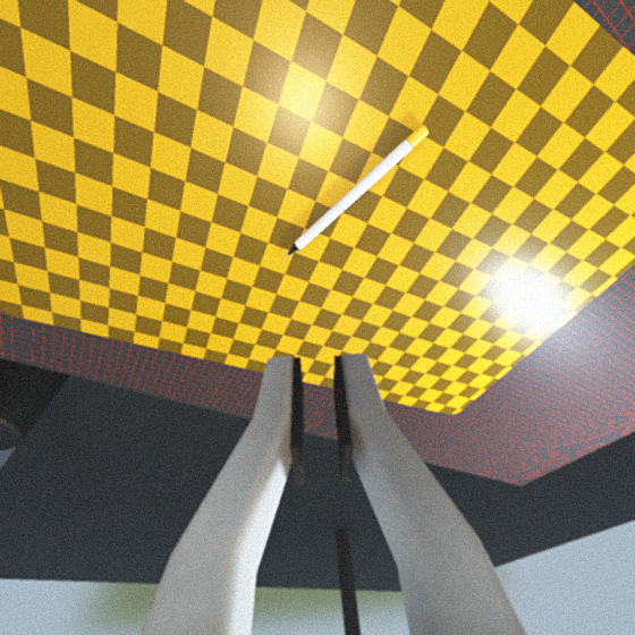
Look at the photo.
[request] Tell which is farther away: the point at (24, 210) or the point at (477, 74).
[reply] point at (24, 210)
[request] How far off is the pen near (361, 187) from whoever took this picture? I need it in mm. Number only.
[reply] 223
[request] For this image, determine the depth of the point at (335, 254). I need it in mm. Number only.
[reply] 264
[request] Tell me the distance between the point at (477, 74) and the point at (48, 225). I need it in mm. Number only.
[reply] 322
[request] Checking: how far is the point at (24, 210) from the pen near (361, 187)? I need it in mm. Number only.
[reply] 250
